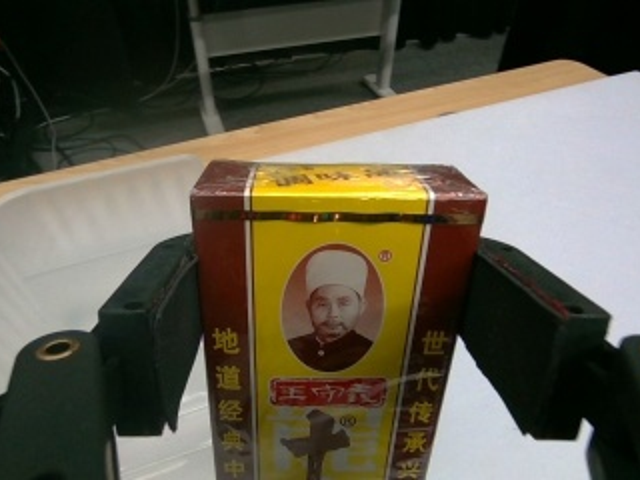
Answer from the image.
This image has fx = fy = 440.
Question: Estimate the distance from the camera to the red-and-yellow box at (335, 321). Tell me briefly. (Use not visible if it's out of view.)
Answer: Approximately 3.6 in.

Question: Given the point at (259, 47) and the point at (361, 131), return the one farther from the camera. Answer in a sentence.
Answer: That would be the point at (259, 47).

Question: which is nearer, the point at (493, 145) or the point at (309, 253)
Answer in a sentence.
Answer: The point at (309, 253) is closer.

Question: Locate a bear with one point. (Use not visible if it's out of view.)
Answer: not visible

